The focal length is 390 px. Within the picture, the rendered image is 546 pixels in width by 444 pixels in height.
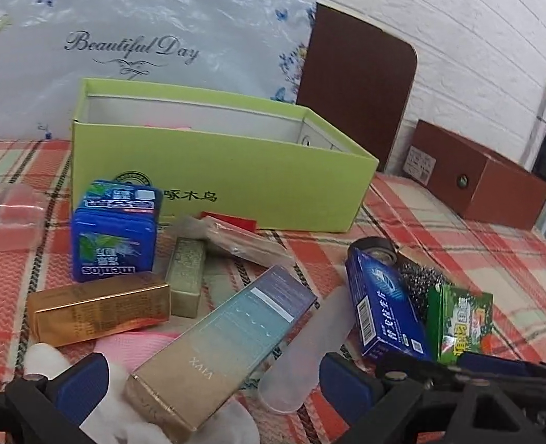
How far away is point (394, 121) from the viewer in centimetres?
63.1

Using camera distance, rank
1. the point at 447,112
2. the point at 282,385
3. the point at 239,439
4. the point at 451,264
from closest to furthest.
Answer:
the point at 239,439 < the point at 282,385 < the point at 451,264 < the point at 447,112

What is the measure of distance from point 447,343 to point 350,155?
182 millimetres

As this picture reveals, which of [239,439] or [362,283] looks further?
[362,283]

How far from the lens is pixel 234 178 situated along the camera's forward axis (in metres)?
0.316

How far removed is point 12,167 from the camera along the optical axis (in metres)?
0.336

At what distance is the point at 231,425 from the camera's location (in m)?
0.162

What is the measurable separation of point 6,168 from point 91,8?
223 millimetres

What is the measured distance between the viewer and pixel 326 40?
20.52 inches

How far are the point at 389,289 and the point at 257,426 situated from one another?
157 mm

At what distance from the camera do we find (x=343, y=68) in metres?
0.551

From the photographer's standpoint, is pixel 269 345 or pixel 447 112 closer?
pixel 269 345

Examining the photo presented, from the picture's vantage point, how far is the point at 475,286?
15.90 inches

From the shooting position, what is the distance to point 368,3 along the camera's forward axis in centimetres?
53.2

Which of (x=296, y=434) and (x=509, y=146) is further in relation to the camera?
(x=509, y=146)

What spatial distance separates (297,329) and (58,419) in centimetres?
20.1

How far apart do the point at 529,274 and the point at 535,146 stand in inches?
20.53

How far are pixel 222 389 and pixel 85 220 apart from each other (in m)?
0.129

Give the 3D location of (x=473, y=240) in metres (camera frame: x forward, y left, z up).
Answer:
(0.517, -0.298, -0.020)

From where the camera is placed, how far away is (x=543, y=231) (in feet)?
3.283

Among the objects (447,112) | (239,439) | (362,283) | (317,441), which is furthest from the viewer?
(447,112)

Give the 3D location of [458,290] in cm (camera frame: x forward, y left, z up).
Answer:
(27.1, -14.5, -4.8)

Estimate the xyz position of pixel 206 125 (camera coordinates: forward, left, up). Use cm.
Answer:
(43.7, 7.5, 11.3)
